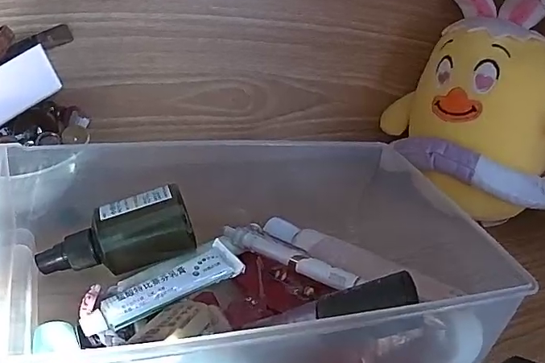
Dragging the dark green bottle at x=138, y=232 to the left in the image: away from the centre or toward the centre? Away from the centre
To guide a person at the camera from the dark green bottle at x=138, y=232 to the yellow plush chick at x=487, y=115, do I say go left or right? Right
